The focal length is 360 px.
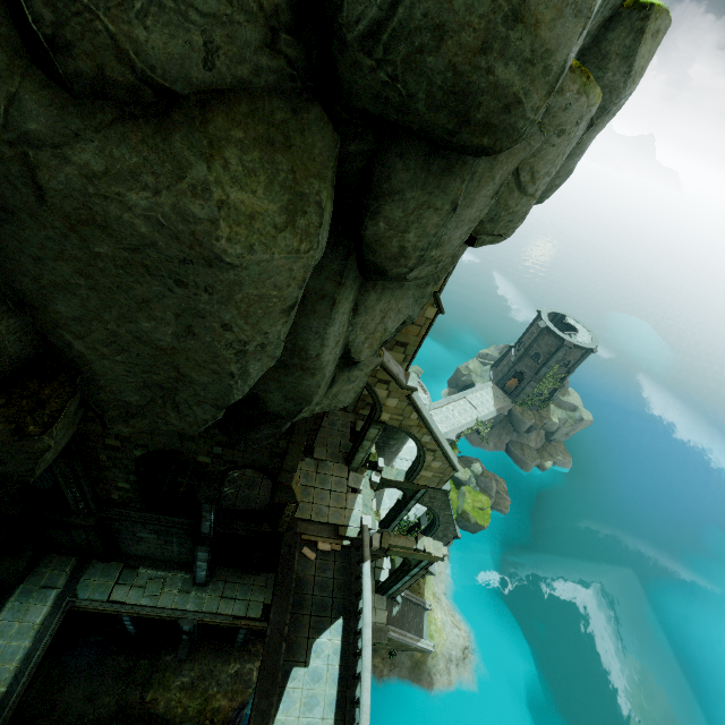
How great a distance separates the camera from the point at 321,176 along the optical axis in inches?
141

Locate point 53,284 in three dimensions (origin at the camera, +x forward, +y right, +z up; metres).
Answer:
(3.77, -3.21, 0.81)

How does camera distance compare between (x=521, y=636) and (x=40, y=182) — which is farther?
(x=521, y=636)

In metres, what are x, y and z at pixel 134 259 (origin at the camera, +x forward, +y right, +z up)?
(3.47, -2.18, 0.98)

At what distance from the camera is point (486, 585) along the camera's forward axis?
114ft

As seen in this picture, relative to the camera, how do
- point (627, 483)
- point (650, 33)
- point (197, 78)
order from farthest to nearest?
point (627, 483), point (650, 33), point (197, 78)

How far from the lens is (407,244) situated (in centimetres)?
451

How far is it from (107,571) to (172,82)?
83.3ft

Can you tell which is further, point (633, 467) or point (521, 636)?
point (633, 467)

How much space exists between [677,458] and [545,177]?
84442mm

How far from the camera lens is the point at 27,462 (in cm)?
474

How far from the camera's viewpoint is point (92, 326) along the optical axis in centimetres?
426

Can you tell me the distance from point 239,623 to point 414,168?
24389 millimetres

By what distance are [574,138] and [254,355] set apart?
17.7 feet

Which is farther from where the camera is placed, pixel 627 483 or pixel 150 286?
pixel 627 483

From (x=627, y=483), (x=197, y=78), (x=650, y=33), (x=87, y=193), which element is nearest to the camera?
(x=197, y=78)

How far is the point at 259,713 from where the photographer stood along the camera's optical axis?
1273cm

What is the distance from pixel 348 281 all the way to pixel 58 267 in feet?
11.5

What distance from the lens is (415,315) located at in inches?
312

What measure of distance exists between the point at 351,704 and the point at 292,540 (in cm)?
639

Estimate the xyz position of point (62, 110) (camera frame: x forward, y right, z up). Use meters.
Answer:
(2.52, -2.08, 1.75)

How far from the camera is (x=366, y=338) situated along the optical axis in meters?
7.38

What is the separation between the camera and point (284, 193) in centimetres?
343
